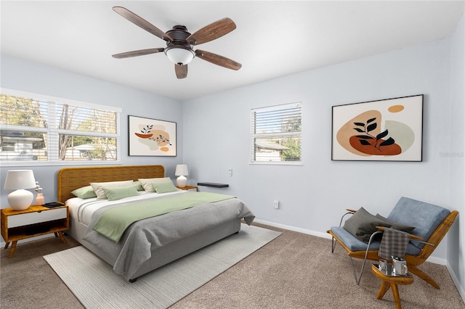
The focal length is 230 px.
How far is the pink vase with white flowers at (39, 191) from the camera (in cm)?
324.0
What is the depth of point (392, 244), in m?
2.010
